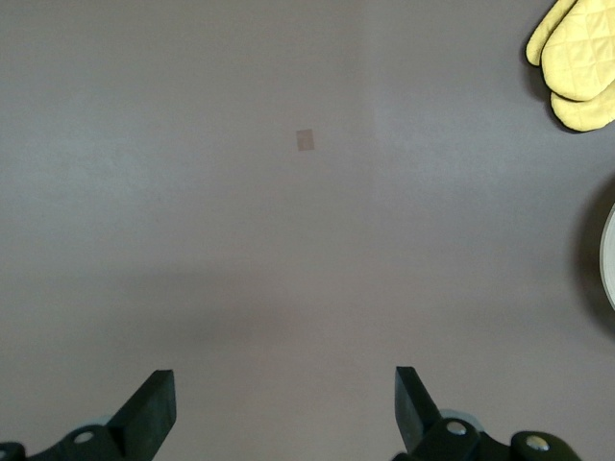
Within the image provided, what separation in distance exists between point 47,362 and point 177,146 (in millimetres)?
398

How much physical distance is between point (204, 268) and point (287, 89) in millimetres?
291

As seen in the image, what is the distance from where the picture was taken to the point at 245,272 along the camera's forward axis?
0.56m

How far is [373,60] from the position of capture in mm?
529

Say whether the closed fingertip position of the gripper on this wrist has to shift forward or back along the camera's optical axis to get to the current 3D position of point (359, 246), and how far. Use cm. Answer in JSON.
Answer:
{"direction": "forward", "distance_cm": 38.6}

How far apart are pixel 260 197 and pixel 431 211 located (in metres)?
0.25

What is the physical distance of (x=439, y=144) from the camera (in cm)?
53.5

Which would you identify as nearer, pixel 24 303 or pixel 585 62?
pixel 585 62

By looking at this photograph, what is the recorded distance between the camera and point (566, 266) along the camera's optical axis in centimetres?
54.2

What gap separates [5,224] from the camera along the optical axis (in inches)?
22.31

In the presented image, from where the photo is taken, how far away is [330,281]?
1.824 ft

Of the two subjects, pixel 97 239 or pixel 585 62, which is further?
pixel 97 239

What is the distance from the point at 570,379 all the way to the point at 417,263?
0.29m

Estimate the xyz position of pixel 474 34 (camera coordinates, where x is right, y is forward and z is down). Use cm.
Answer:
(23.1, 52.2, -28.4)

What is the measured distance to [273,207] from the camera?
21.64 inches

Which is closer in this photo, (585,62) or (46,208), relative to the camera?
(585,62)

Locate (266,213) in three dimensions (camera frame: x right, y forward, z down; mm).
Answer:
(-65, 551, -31)

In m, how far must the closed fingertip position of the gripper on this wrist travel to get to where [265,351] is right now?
0.42

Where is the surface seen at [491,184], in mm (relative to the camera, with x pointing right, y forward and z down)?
(262, 537, -72)

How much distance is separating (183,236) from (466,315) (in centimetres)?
44.0

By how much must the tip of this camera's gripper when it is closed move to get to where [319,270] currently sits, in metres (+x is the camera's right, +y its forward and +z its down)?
(0.024, 0.391, -0.009)

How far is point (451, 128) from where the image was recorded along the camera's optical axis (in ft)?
1.75

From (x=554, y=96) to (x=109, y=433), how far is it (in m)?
0.62

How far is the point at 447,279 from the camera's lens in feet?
1.80

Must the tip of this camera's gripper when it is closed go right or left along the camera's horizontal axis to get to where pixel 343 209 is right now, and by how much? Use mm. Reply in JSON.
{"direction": "right", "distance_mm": 59}
